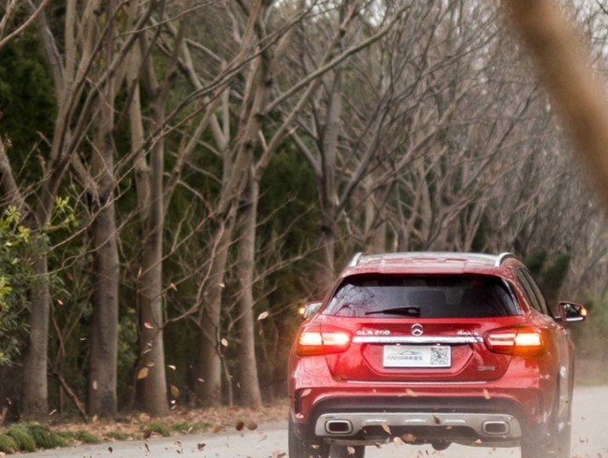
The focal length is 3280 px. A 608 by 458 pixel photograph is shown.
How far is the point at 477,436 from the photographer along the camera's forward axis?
89.7 ft

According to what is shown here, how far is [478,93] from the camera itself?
2891 inches

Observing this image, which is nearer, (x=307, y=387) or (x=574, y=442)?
(x=307, y=387)

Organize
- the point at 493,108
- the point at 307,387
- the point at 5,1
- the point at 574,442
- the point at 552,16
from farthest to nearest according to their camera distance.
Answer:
the point at 493,108 → the point at 5,1 → the point at 574,442 → the point at 307,387 → the point at 552,16

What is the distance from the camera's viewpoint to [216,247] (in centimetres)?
5547

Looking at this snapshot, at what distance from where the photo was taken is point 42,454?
34.0 meters

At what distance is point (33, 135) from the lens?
1957 inches

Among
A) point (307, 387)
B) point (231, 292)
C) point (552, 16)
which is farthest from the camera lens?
point (231, 292)

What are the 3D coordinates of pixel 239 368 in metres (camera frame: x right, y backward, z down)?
(-1.22, -62.28, 2.66)

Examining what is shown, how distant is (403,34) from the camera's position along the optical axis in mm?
63976

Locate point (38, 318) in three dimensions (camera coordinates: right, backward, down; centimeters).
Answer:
(-366, -4528, 123)

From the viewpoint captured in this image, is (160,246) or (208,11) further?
(208,11)

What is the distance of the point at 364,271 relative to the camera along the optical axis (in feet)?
92.5

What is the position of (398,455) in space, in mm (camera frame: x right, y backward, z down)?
(935, -32552, 2257)

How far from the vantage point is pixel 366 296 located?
92.5 feet

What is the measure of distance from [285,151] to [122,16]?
21169 mm

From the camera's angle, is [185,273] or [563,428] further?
[185,273]

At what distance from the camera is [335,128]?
64.3 metres

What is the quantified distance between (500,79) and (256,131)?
11.2 m

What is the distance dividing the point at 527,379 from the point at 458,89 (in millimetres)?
42034

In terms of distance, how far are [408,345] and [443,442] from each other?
2330 mm

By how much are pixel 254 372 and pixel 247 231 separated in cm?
368

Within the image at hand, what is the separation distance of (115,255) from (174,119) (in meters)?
12.6
